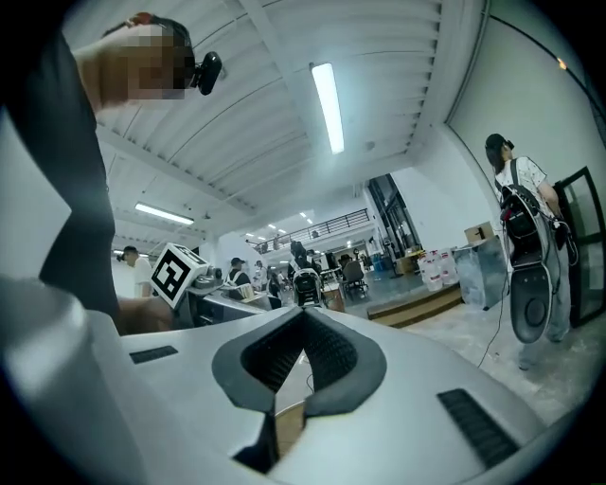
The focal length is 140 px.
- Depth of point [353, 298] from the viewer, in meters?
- 2.95 metres
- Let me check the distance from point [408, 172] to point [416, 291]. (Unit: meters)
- 2.70 metres
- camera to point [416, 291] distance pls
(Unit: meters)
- 2.09 metres
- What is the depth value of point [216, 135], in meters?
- 1.41 metres
